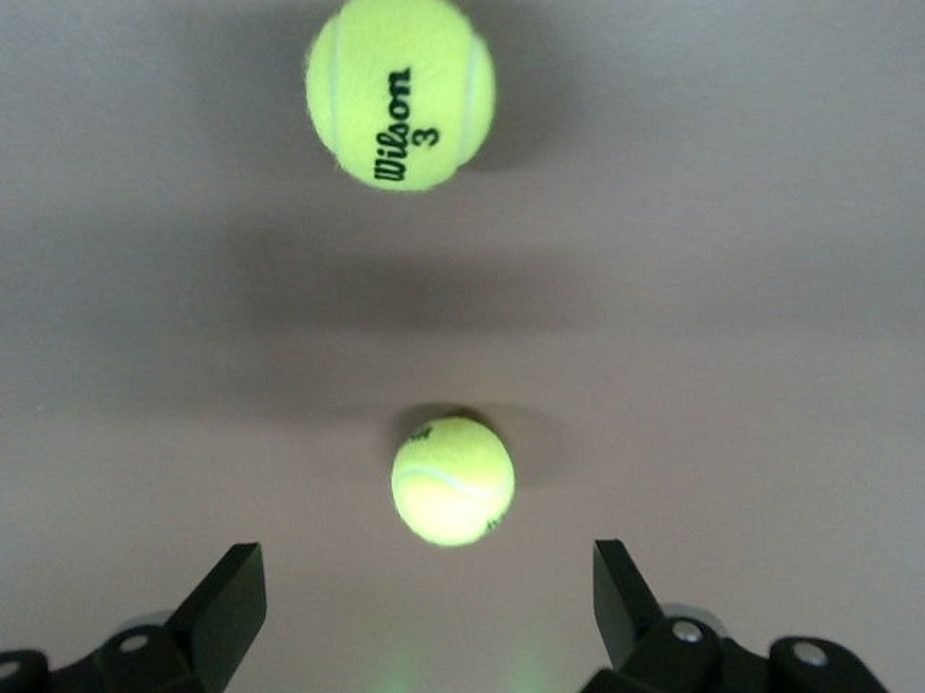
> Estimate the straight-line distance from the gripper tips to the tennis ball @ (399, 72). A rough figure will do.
15 cm
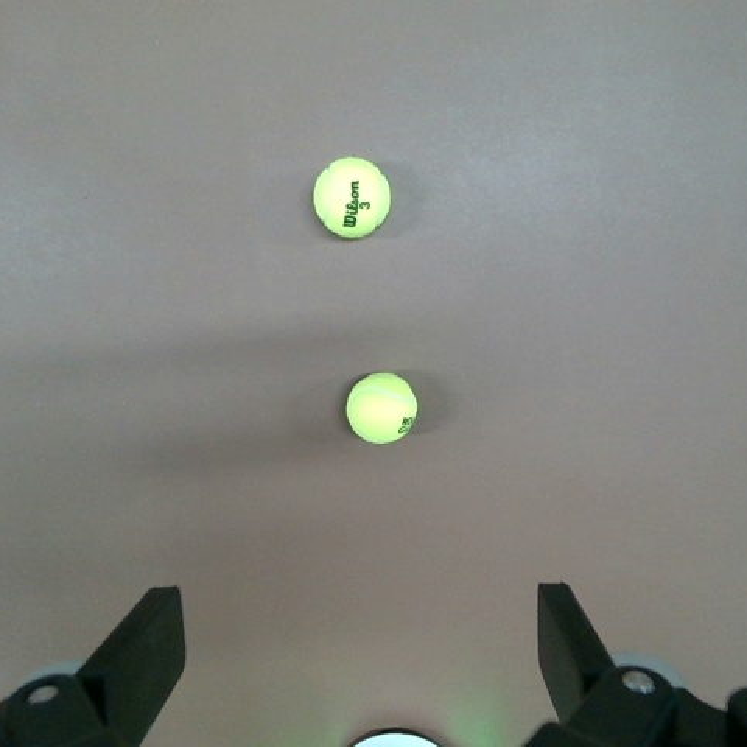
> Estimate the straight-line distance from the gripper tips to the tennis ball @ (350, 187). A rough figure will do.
42 cm
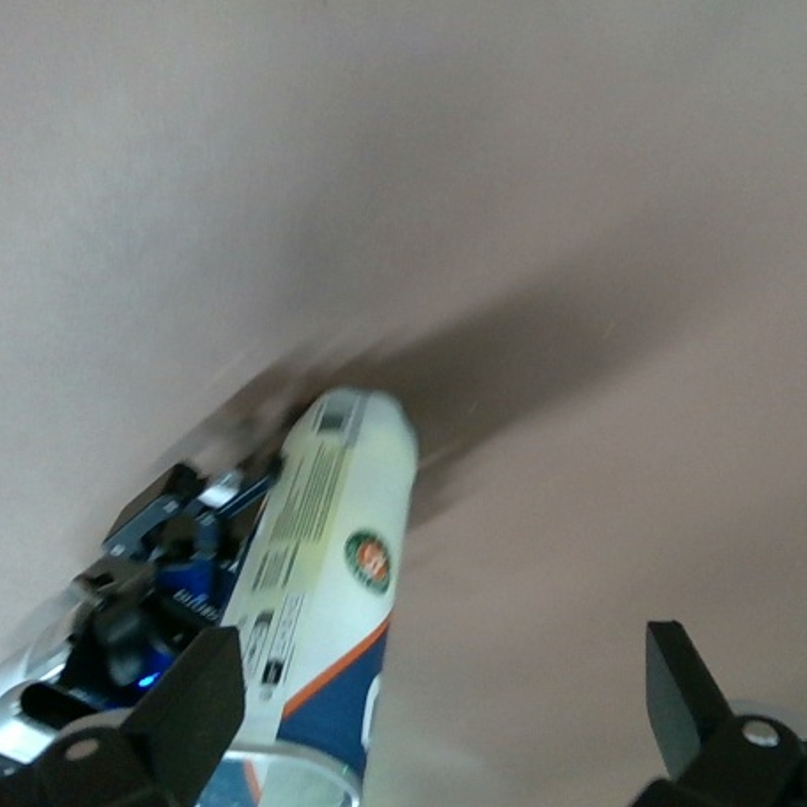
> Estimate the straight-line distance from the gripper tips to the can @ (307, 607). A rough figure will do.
12 cm
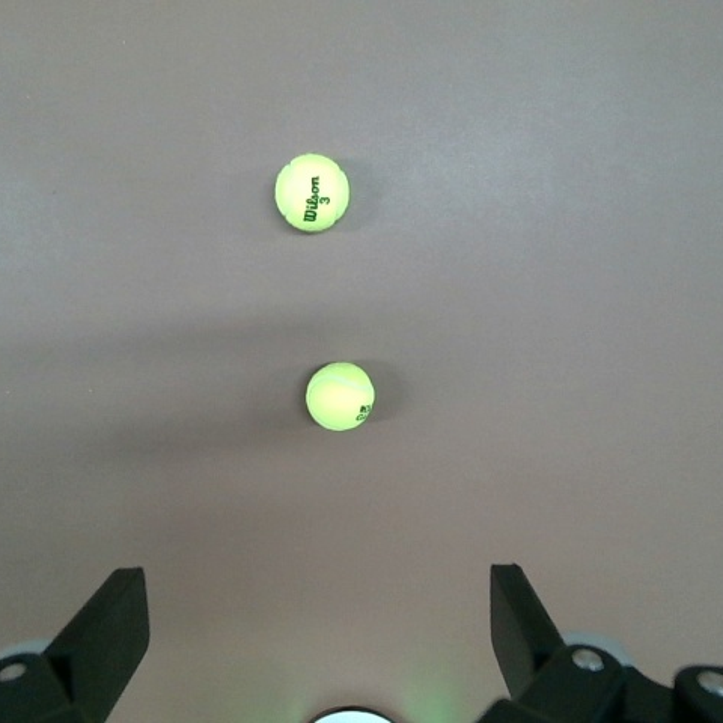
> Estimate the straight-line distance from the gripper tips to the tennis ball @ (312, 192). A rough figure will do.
41 cm
